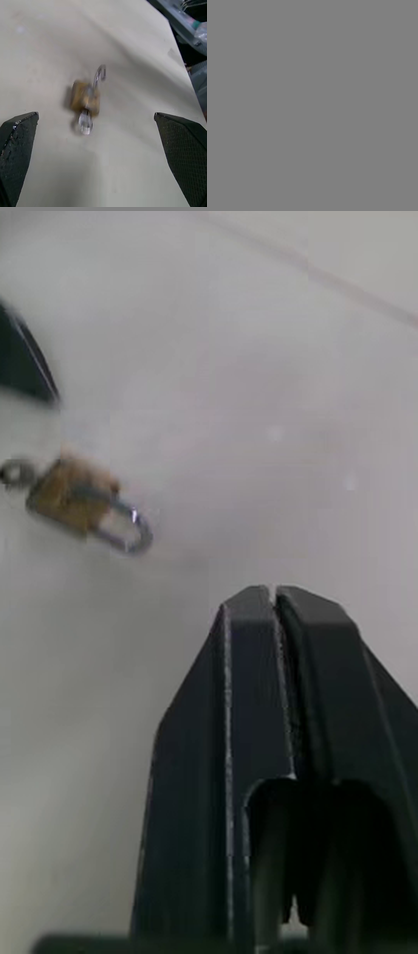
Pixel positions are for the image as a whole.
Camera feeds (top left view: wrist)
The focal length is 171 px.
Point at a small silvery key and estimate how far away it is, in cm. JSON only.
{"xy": [83, 122], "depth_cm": 11.5}
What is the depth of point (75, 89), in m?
0.13
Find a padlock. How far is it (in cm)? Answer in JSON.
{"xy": [85, 97], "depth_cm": 12.0}
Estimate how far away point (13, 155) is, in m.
0.07
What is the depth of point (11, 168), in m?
0.07
